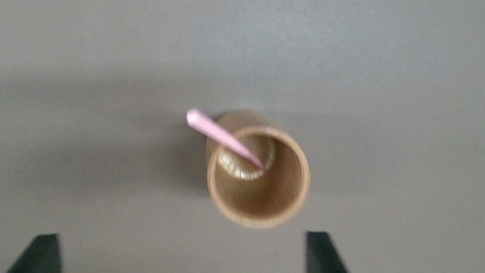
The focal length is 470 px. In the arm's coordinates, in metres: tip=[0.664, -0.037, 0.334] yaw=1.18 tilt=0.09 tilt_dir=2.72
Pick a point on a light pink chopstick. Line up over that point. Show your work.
Light pink chopstick: at (199, 120)
Going straight down, the gripper lands at: (200, 123)
Offset right in the picture ≈ 0.003 m
Offset up in the picture ≈ 0.024 m
Picture right, in the arm's axes = (cos(yaw), sin(yaw)) = (cos(1.18), sin(1.18)) = (0.381, 0.925)
Picture up, in the arm's axes = (-sin(yaw), cos(yaw)) = (-0.925, 0.381)
Move = offset right * picture right + offset up * picture up = 0.003 * (0.381, 0.925) + 0.024 * (-0.925, 0.381) = (-0.021, 0.012) m
New position = tip + move = (0.664, -0.037) + (-0.021, 0.012) = (0.643, -0.025) m
Distance to move = sqrt((-0.021)^2 + 0.012^2) = 0.024 m
Already lined up (within 0.02 m)? 0.024 >= 0.02, so no
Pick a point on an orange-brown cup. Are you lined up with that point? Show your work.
Orange-brown cup: at (255, 199)
Going straight down, the gripper lands at: (200, 123)
Offset right in the picture ≈ 0.052 m
Offset up in the picture ≈ -0.065 m
Picture right, in the arm's axes = (cos(yaw), sin(yaw)) = (cos(1.18), sin(1.18)) = (0.381, 0.925)
Picture up, in the arm's axes = (-sin(yaw), cos(yaw)) = (-0.925, 0.381)
Move = offset right * picture right + offset up * picture up = 0.052 * (0.381, 0.925) + (-0.065) * (-0.925, 0.381) = (0.080, 0.023) m
New position = tip + move = (0.664, -0.037) + (0.080, 0.023) = (0.744, -0.014) m
Distance to move = sqrt(0.080^2 + 0.023^2) = 0.083 m
Lined up (within 0.02 m)? 0.083 >= 0.02, so no
